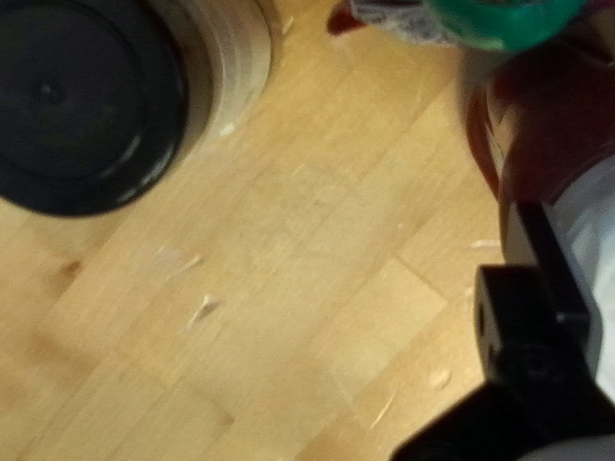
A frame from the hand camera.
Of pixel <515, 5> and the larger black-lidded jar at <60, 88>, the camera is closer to pixel <515, 5>.
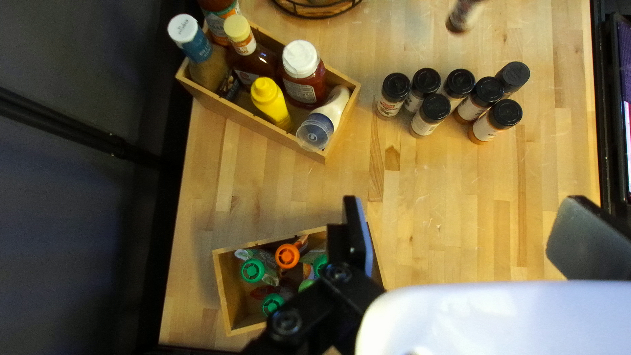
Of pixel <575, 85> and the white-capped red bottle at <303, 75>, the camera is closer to the white-capped red bottle at <303, 75>.
